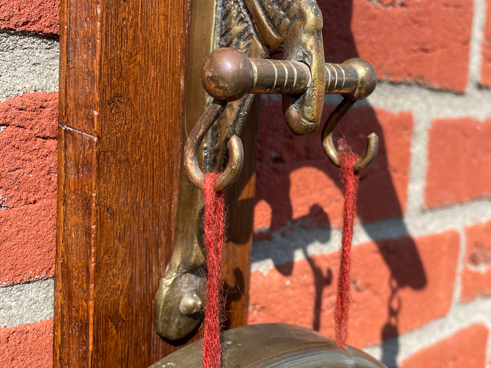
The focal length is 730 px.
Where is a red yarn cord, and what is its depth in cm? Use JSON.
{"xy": [346, 240], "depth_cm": 43.5}
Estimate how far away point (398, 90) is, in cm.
57.6
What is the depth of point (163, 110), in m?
0.41
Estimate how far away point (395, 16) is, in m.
0.55
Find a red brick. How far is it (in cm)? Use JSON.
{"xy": [367, 288], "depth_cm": 59.3}
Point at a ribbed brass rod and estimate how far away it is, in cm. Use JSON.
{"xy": [279, 76], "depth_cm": 36.2}
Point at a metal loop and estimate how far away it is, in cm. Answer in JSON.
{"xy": [195, 145], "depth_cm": 36.9}
